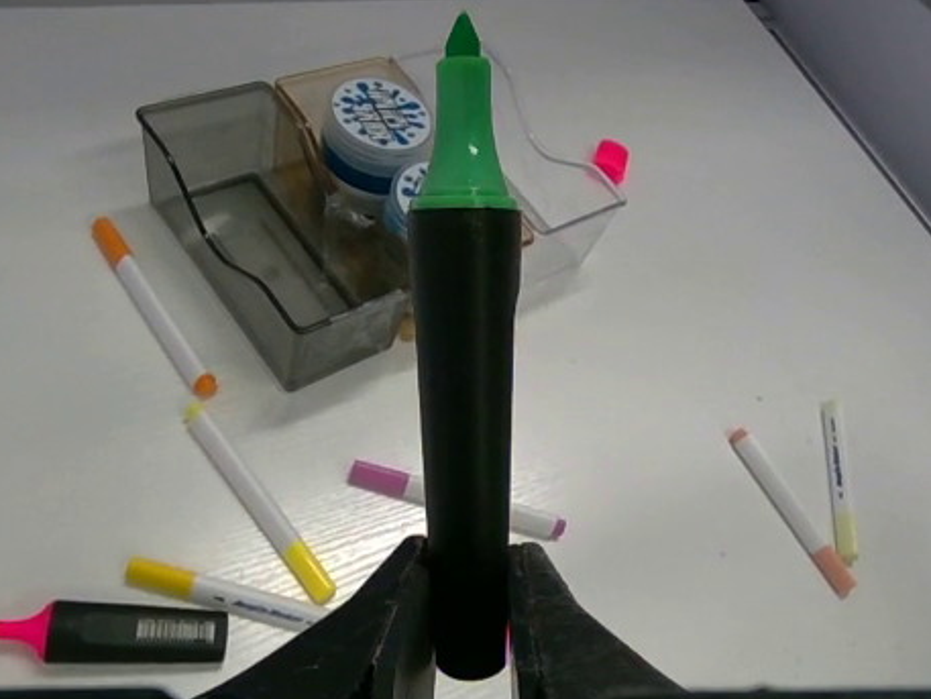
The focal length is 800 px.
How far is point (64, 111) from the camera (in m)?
0.478
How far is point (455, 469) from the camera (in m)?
0.120
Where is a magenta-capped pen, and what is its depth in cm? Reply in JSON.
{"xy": [373, 477], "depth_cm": 42.8}
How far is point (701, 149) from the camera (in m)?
0.672
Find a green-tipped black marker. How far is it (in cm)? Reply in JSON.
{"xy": [465, 221], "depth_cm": 10.5}
